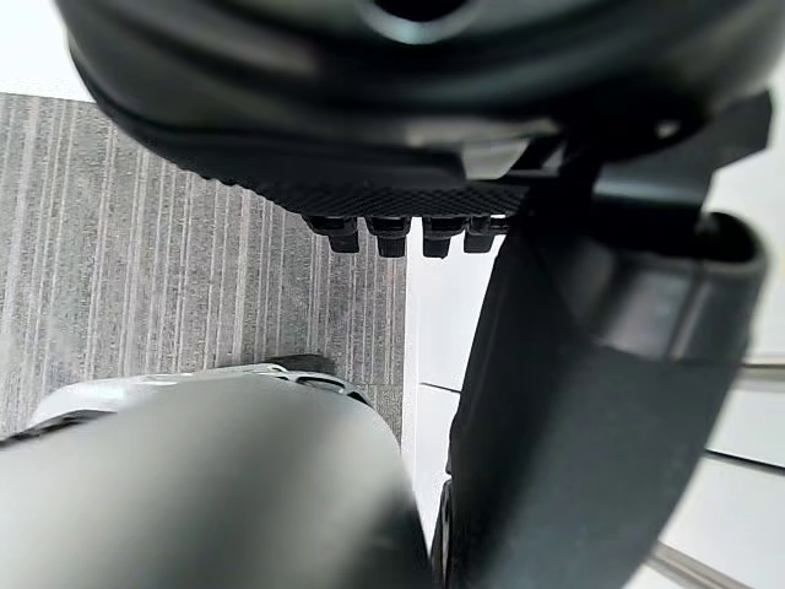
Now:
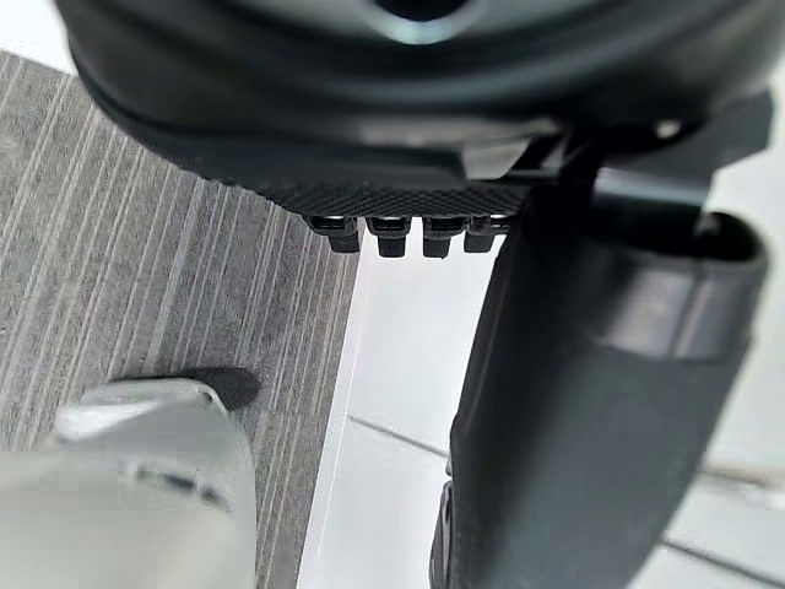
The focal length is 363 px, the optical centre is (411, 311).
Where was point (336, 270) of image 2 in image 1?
hidden
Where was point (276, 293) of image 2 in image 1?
[334, 275]
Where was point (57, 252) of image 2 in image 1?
[141, 270]
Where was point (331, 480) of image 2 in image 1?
[413, 444]
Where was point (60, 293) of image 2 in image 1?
[151, 306]
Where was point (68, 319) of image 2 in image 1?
[162, 327]
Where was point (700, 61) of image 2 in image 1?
on the gripper
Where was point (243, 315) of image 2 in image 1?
[307, 300]
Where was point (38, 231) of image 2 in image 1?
[122, 254]
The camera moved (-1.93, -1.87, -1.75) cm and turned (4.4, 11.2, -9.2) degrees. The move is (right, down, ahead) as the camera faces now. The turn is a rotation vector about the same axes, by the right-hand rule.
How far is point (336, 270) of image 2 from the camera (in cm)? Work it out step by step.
Same point in image 1: hidden, so can't triangulate
Estimated depth ≈ 69.1 cm
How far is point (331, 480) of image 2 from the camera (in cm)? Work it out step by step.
Same point in image 1: (413, 444)
Lens distortion: small
Without the rotation = (413, 444) rotated by (-4.4, -11.2, 9.2) degrees = (315, 473)
Disparity in x = 315 - 331 = -16 px
Pixels from centre = 315 - 411 = -96 px
Depth = (focal length × move right - pixels from centre × move ahead) / disparity = (363 × (-1.93) - (-96) × (-1.75)) / (-16) = (-700.59 - 168) / (-16) = -868.59 / (-16) = 54.3 cm
